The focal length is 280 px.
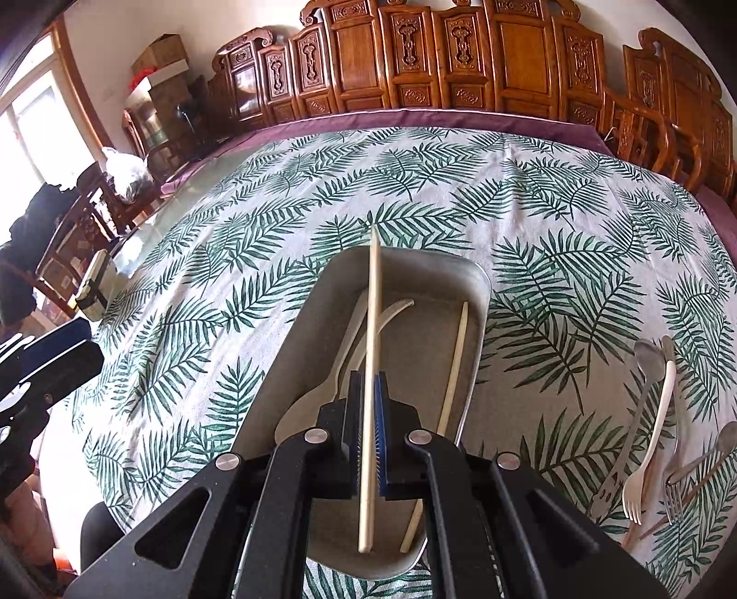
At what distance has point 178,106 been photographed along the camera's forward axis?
102.1 cm

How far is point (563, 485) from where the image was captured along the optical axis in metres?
0.13

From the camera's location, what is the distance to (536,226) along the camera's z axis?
0.887 feet

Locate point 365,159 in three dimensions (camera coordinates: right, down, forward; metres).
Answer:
(-0.001, -0.260, 0.438)

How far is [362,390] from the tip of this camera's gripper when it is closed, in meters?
0.02

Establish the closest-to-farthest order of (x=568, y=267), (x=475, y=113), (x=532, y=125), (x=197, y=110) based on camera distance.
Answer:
(x=568, y=267) → (x=532, y=125) → (x=475, y=113) → (x=197, y=110)

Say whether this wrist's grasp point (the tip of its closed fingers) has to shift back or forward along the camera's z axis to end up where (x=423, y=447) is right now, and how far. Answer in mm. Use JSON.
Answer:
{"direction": "back", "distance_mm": 54}

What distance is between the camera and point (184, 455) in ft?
0.65

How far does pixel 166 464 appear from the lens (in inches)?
7.57

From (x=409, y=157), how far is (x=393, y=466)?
456 mm

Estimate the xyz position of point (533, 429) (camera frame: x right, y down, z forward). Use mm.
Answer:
(117, 82, 161)

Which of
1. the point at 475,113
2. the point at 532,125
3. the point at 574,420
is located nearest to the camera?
the point at 574,420

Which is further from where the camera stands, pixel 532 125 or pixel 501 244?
pixel 532 125

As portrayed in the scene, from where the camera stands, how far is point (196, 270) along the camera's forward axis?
357mm

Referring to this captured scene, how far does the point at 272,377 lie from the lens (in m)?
0.17

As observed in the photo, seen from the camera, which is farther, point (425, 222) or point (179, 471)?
point (425, 222)

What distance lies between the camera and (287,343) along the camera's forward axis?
182 mm

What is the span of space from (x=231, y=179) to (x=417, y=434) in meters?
0.66

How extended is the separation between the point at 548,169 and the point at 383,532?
49.5 centimetres

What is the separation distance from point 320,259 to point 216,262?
0.17m

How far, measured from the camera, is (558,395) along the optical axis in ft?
0.55

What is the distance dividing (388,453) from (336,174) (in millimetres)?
437

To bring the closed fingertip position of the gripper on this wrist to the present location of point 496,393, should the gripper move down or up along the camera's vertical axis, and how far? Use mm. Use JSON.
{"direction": "down", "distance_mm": 23}

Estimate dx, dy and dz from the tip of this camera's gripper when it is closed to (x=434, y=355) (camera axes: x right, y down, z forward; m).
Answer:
(0.050, -0.003, 0.079)

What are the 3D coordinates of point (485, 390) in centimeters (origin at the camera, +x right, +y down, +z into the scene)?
(8.6, 5.8, 18.7)

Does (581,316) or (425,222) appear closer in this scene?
(581,316)

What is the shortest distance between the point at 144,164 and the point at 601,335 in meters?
1.89
